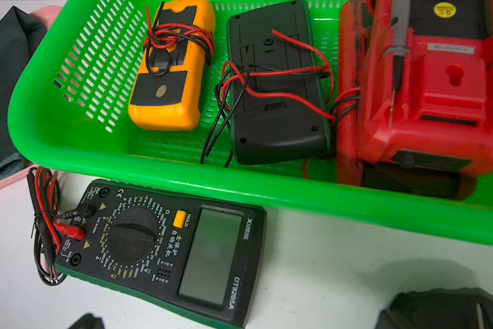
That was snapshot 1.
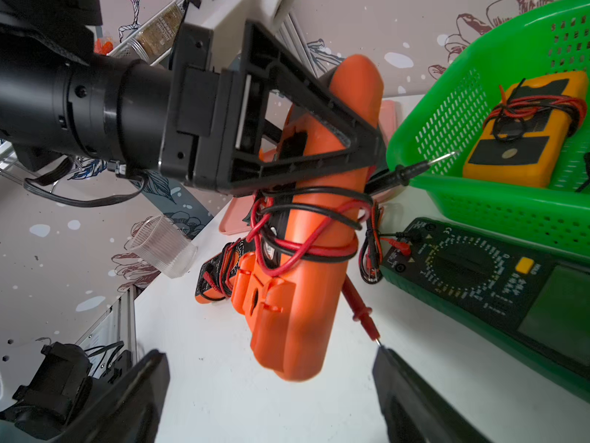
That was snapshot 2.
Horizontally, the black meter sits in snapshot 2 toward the right.
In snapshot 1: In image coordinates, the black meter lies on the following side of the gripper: left.
